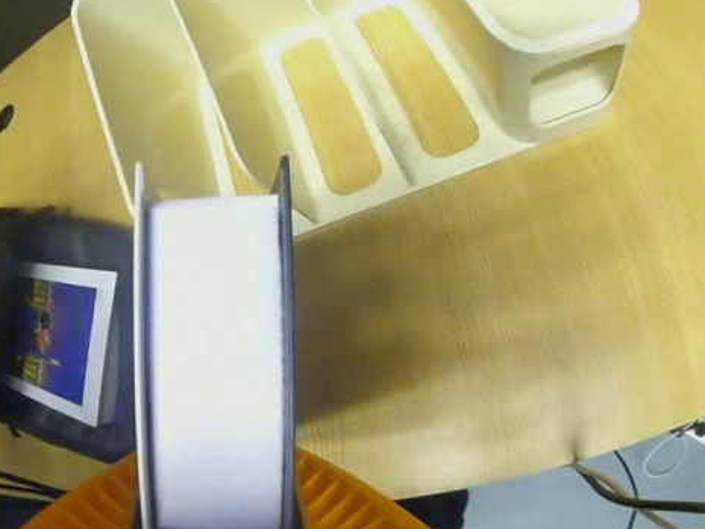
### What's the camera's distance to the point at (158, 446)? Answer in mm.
101 mm

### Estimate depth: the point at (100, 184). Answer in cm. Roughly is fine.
47 cm

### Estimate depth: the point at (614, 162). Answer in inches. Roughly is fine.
12 in

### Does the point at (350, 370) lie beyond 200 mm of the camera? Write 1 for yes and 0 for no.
1

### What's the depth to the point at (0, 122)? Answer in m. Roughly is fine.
0.59 m

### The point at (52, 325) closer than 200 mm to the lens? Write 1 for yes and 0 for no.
0

